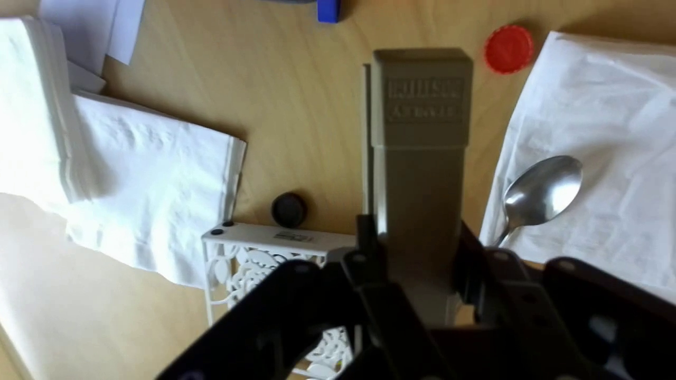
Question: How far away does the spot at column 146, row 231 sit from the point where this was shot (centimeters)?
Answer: Close to 38.6cm.

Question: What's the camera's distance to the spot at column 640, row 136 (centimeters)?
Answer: It's 25.8cm away.

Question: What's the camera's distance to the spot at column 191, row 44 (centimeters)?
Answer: I'd say 32.5cm.

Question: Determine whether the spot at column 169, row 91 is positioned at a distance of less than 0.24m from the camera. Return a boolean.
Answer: false

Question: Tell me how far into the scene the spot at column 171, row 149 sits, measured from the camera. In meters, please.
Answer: That's 0.352m.

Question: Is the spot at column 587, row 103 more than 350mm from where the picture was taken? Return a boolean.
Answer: false

